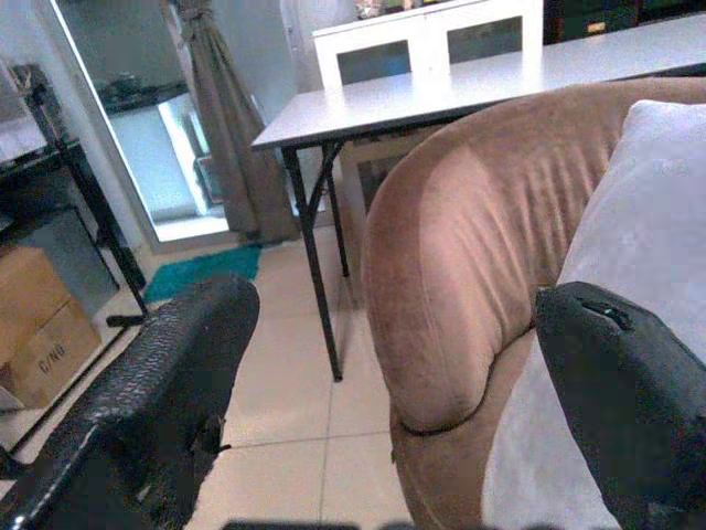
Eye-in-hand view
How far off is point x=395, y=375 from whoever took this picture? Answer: approx. 56.8 cm
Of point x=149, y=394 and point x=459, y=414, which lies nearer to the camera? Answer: point x=149, y=394
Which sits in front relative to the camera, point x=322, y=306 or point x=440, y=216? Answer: point x=440, y=216
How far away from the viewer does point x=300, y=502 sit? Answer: approx. 96.0 cm
